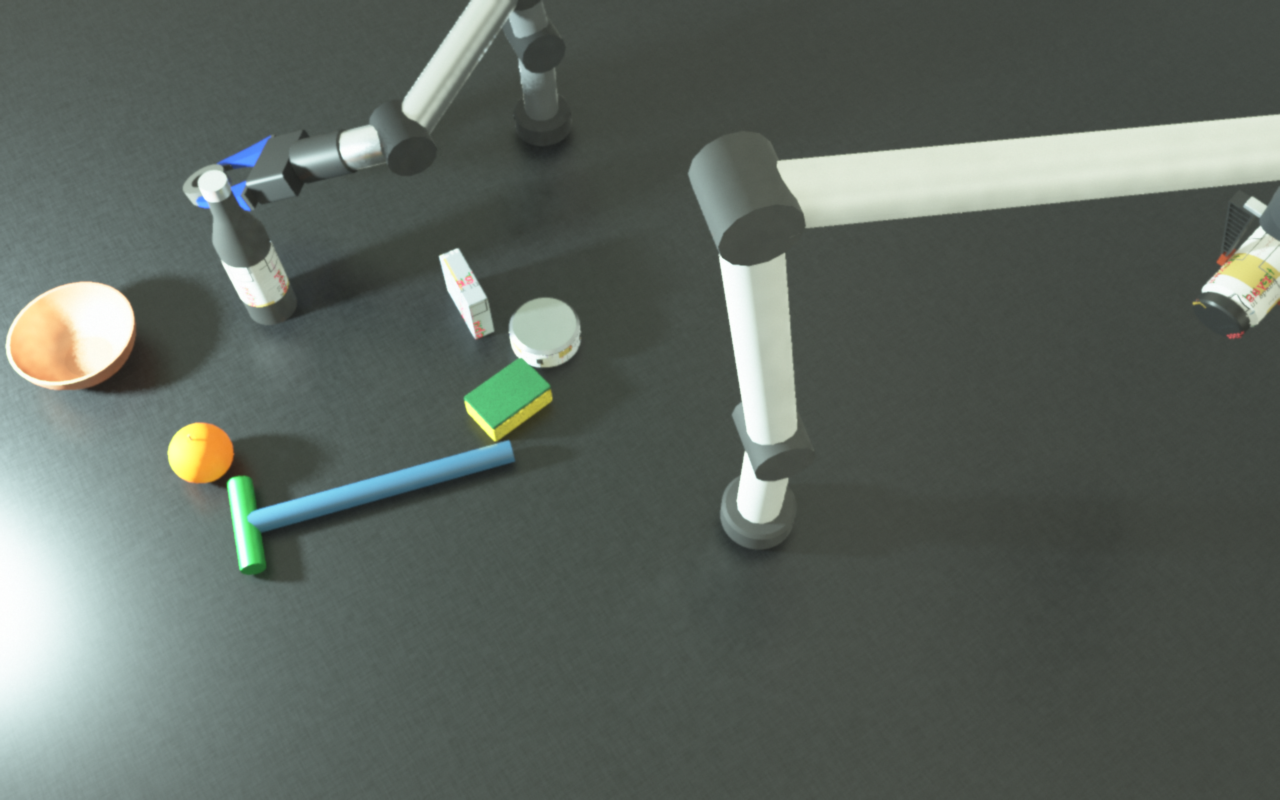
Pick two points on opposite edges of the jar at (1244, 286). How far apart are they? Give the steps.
Physical size ≈ 5.9 cm
Edges: (1223, 266), (1270, 309)
Size in the image = √((1270 − 1223)² + (309 − 266)²) = 64 px
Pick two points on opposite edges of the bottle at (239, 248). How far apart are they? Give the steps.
Physical size ≈ 5.8 cm
Edges: (220, 258), (267, 235)
Size in the image = √((267 − 220)² + (258 − 235)²) = 52 px
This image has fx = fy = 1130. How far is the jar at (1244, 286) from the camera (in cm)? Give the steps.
Depth = focal length × physical size / size in the image = 1130 × 5.9 / 64 = 104.2 cm
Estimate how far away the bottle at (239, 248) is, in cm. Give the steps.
Depth = focal length × physical size / size in the image = 1130 × 5.8 / 52 = 126.0 cm
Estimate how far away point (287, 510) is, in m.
1.246
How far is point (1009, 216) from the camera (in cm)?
148.8
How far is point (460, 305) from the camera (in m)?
1.386
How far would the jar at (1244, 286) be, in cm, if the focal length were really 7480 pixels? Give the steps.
Depth = focal length × physical size / size in the image = 7480 × 5.9 / 64 = 689.6 cm
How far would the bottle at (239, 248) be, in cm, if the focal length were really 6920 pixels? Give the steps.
Depth = focal length × physical size / size in the image = 6920 × 5.8 / 52 = 771.8 cm
